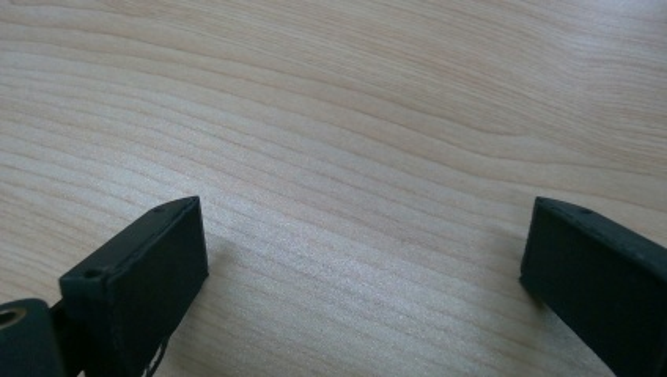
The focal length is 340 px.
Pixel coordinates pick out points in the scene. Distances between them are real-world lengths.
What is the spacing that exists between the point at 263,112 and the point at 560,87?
0.113m

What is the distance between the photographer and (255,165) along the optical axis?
0.114m

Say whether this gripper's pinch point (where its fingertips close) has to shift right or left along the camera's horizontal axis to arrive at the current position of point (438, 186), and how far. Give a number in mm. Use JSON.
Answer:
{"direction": "right", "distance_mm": 25}

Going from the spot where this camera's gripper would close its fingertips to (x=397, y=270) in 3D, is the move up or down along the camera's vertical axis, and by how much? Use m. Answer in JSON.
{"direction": "down", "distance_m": 0.017}

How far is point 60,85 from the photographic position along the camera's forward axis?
0.130m

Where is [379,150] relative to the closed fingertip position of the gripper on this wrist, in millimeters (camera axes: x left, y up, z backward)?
(-7, 20, -4)

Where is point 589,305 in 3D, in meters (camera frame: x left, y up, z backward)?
(-0.052, -0.024, -0.069)

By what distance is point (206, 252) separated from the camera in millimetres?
101

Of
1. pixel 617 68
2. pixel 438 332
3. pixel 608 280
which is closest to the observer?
pixel 608 280

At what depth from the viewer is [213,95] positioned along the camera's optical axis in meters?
0.128

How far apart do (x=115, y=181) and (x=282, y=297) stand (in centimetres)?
6.8

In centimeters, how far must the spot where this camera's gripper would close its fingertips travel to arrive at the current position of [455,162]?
3.6

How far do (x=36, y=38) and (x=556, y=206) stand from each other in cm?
19.7

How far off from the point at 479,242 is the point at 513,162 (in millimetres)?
32

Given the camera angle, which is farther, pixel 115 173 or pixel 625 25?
pixel 625 25

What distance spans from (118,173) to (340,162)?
0.243ft

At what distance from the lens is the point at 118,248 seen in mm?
61

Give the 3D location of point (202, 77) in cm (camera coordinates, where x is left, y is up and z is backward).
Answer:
(5.1, 4.3, -13.2)

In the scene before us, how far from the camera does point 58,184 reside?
0.365ft

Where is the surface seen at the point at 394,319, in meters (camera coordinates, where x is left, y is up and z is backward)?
(-0.017, -0.036, -0.093)

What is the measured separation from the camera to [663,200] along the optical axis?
0.354 ft

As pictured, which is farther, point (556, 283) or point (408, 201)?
point (408, 201)

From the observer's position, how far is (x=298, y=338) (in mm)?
91

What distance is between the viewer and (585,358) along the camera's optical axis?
8.9 cm

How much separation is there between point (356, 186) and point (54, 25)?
14.8 cm

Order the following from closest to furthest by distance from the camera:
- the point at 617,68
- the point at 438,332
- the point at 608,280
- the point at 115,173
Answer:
1. the point at 608,280
2. the point at 438,332
3. the point at 115,173
4. the point at 617,68

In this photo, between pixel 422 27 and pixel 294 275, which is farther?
pixel 422 27
